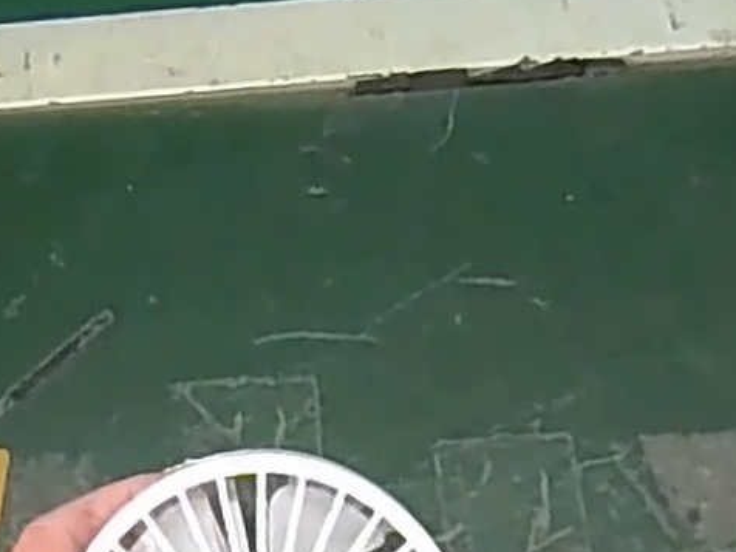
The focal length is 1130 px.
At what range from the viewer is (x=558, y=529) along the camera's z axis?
37.9cm

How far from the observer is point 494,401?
1.300ft

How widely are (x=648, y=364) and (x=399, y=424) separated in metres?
0.088

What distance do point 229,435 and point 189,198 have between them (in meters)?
0.090

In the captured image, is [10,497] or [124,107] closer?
[10,497]

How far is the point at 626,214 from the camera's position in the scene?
1.407 feet

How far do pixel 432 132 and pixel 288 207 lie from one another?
0.064m

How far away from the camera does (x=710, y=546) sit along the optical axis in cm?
38.1

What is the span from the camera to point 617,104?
0.445 m

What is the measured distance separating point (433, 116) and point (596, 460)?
0.138m

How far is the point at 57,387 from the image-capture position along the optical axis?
0.387 metres

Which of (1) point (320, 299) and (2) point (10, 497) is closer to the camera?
(2) point (10, 497)

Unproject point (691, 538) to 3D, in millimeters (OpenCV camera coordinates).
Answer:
(99, 80, 382)

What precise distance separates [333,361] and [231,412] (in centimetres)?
3.9

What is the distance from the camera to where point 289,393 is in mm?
391

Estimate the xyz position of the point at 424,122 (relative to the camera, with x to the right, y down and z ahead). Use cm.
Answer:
(2.1, -5.9, 43.7)

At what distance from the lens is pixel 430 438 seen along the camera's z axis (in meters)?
0.389

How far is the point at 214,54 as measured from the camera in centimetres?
43.2

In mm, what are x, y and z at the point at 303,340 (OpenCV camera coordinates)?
(-23, 22, 400)

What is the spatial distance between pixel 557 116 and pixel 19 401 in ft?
0.739
